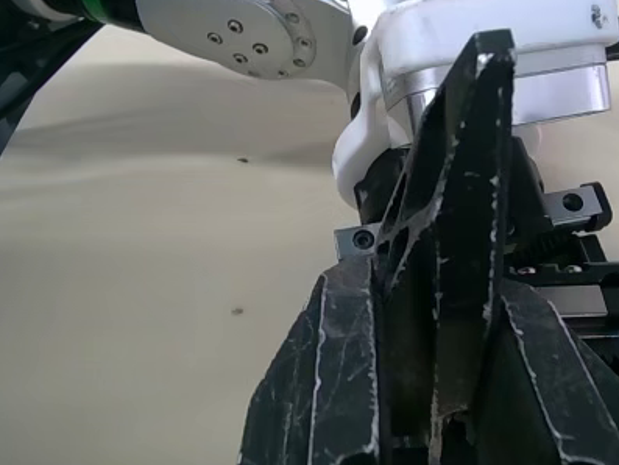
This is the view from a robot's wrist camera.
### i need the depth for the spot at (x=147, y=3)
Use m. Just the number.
0.227

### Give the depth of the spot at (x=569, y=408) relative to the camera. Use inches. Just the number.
2.4

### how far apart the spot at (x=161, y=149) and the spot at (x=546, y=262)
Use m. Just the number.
0.187

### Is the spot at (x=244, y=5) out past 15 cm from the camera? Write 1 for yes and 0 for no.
1

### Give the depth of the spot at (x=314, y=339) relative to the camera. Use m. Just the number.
0.072

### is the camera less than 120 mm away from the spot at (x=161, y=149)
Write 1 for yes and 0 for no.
0

